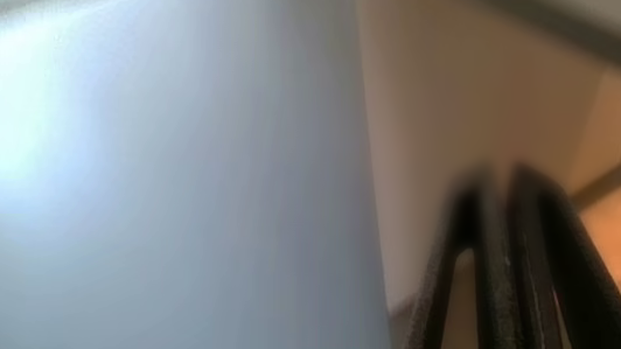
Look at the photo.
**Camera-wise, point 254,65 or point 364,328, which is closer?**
point 254,65

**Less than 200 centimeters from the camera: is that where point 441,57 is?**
yes

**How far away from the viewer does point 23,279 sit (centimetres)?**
approx. 73.0 centimeters

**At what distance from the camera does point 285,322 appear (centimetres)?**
approx. 95.9 centimeters

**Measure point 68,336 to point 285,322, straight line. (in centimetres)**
approx. 27.0 centimeters

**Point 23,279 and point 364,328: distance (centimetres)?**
approx. 49.0 centimeters

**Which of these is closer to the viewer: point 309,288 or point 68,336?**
point 68,336

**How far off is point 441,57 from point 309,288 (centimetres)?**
approx. 34.1 centimeters

